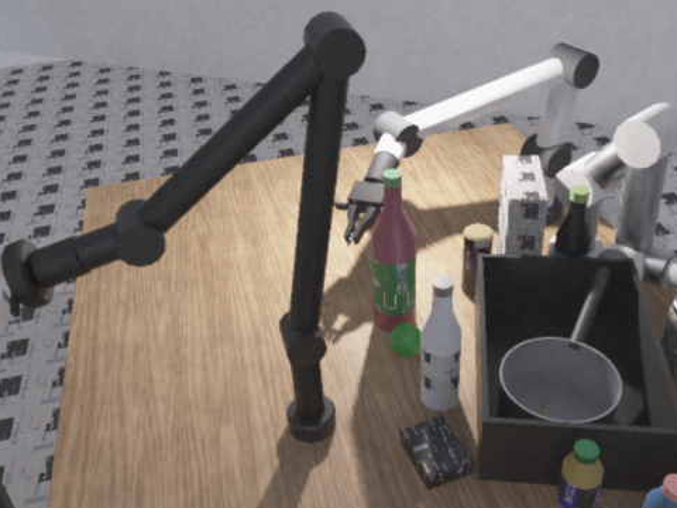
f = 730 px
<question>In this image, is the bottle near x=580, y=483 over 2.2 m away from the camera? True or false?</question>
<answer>False.</answer>
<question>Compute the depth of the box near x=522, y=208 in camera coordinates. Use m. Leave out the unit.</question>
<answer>1.232</answer>
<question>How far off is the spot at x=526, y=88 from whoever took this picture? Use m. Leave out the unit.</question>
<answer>1.387</answer>
